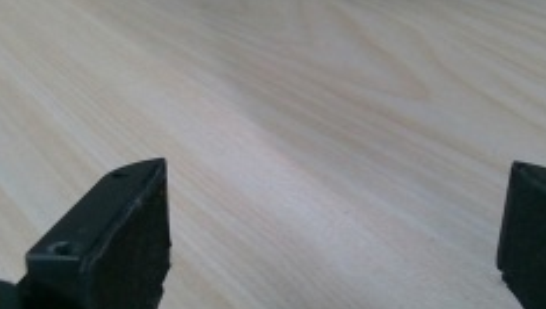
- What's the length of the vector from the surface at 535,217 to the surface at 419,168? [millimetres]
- I'd say 87 millimetres.
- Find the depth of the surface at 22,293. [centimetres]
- Around 6.6 centimetres.
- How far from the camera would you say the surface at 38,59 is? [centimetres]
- It's 24.0 centimetres away.
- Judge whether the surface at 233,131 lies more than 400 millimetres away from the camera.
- nope
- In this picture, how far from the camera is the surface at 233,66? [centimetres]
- Roughly 21.6 centimetres.
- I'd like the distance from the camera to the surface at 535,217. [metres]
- 0.087 metres or so.
